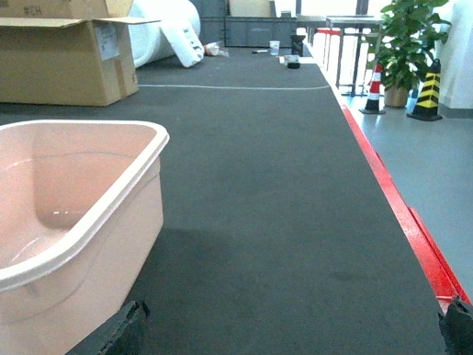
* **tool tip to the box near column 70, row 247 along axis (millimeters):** 130
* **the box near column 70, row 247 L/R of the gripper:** left
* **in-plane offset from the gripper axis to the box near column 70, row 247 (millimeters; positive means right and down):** (-139, 66)
